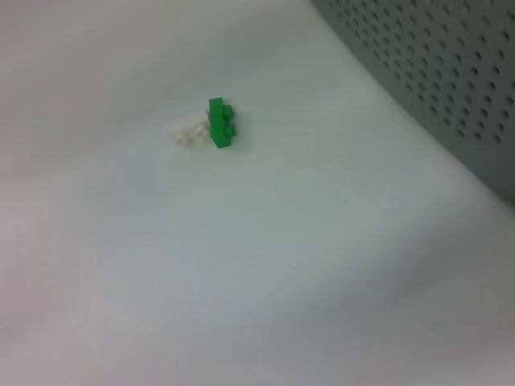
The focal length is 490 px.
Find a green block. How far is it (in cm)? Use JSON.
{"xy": [220, 112], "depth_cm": 33.4}
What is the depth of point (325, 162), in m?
0.31
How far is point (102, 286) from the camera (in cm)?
31.9
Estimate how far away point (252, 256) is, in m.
0.30
